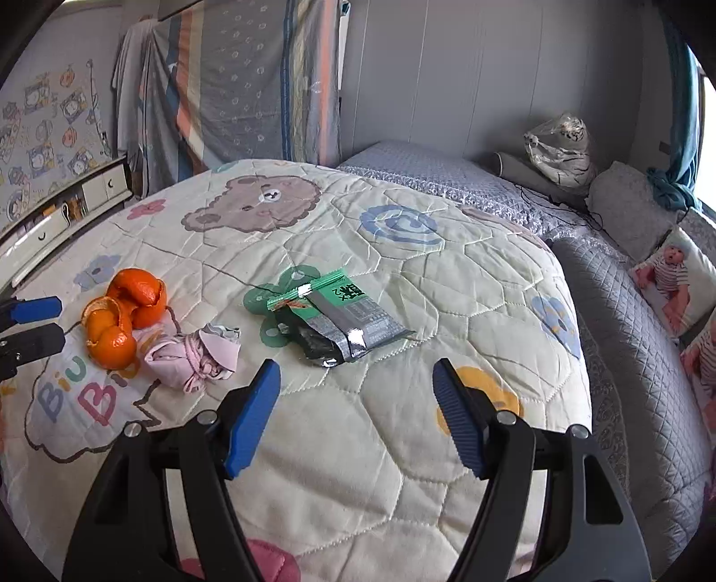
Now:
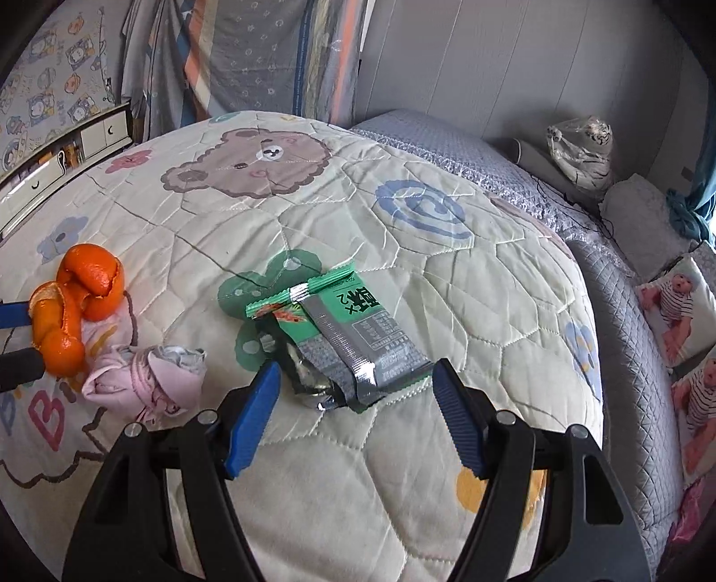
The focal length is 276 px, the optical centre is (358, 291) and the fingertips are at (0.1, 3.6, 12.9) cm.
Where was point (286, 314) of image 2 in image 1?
[296, 304]
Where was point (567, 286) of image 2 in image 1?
[534, 269]
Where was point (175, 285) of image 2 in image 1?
[208, 298]
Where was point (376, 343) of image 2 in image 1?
[362, 317]
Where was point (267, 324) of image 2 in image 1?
[283, 314]
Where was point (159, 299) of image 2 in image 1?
[196, 308]
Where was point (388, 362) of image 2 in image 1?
[373, 330]
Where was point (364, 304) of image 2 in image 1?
[352, 294]
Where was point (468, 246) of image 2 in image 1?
[438, 249]
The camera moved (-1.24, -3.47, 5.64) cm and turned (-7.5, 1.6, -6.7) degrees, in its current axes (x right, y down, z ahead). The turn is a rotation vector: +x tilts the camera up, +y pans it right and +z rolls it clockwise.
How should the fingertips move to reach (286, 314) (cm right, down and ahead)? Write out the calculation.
In image 1: (296, 304)
Lens distortion: small
Without the rotation = (296, 304) rotated by (7.5, -1.6, 6.7) degrees = (289, 260)
Parallax in y = 260 - 314 = -54 px
Pixels from centre = 260 - 291 = -31 px
Depth = (focal length · move down - pixels from centre · move ahead) / parallax = (276 · (-3.47) - (-31) · 5.64) / (-54) = (-957.72 - (-174.84)) / (-54) = -782.88 / (-54) = 14.5 cm
Right of the camera = (x - centre x) · depth / focal length = (286 - 358) · 14.5 / 276 = -3.8 cm
Down from the camera = (y - centre y) · depth / focal length = (314 - 291) · 14.5 / 276 = 1.2 cm
From the fingertips = (right, down, depth) - fingertips = (-3.8, 1.2, 14.5) - (0.1, 3.6, 12.9) = (-3.9, -2.4, 1.6) cm
Between the fingers? no
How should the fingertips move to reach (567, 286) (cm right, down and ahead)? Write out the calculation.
In image 1: (534, 269)
Lens distortion: too large to triangulate
Depth by eye ≈ 23.8 cm
Right of the camera ≈ 23.0 cm
Down from the camera ≈ -0.5 cm
From the fingertips = (right, down, depth) - fingertips = (23.0, -0.5, 23.8) - (0.1, 3.6, 12.9) = (22.9, -4.1, 10.9) cm
Between the fingers? no
